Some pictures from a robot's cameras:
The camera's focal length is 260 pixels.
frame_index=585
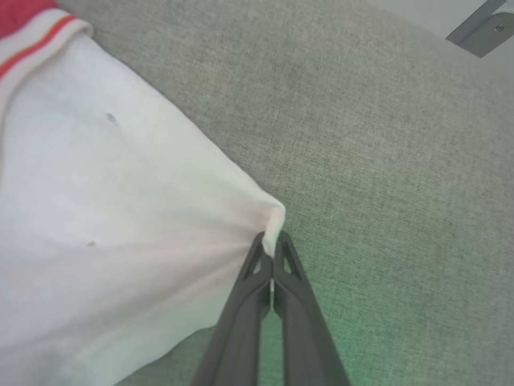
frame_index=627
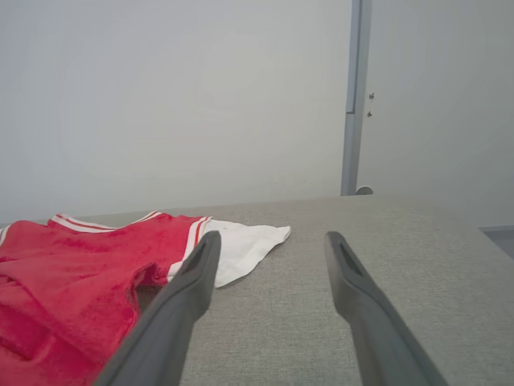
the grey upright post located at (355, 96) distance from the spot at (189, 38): 32.6 cm
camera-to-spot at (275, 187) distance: 60.4 cm
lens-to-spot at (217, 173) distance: 58.7 cm
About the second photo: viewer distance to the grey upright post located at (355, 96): 51.2 cm
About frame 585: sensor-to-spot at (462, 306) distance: 12.8 cm
